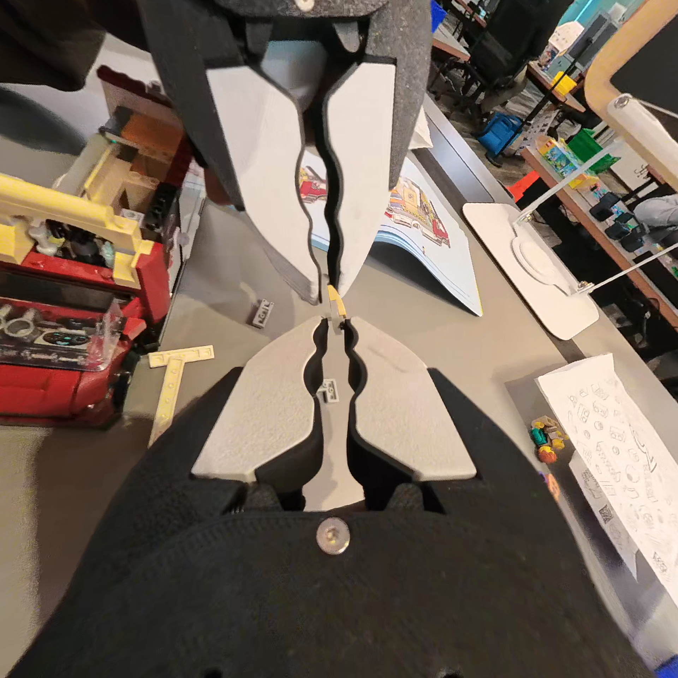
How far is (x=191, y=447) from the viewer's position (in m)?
0.069

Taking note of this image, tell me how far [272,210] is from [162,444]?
8.9 cm

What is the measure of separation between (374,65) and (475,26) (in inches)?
191.78

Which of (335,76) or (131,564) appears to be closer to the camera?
(131,564)

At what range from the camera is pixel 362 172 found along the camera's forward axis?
0.379 ft

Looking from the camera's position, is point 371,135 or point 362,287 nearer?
point 371,135

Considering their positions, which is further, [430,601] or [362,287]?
[362,287]

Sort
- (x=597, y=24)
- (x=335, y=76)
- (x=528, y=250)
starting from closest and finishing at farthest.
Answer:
(x=335, y=76) < (x=528, y=250) < (x=597, y=24)

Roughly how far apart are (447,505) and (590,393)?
0.297 meters

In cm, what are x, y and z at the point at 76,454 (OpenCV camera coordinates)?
(-11.9, 5.2, 12.9)

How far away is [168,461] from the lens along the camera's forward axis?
0.066 metres

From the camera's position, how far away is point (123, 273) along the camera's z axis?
12.4 cm

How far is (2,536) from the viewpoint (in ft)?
0.361

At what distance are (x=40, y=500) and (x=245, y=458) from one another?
0.397 feet

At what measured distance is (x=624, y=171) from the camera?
391.4cm

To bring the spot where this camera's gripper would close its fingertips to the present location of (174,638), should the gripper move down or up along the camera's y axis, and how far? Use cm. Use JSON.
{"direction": "down", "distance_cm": 5.0}

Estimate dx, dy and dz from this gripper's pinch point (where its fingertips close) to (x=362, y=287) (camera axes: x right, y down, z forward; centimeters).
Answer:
(2.2, -3.7, 10.8)

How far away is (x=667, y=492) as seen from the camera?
255 mm

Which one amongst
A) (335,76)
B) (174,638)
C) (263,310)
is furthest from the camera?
(263,310)

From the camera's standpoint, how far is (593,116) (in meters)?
3.588

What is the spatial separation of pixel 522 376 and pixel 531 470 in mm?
264

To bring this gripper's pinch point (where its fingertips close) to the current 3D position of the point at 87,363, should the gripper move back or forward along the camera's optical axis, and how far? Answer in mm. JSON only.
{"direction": "back", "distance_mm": 34}

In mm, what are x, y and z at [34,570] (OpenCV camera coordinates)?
(-117, 89, 109)

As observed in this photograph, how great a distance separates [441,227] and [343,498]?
0.932ft

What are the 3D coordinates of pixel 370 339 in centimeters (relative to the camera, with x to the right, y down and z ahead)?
(1.2, 0.0, 11.0)

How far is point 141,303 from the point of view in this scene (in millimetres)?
140

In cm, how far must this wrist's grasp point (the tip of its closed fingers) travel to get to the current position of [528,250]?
39.7
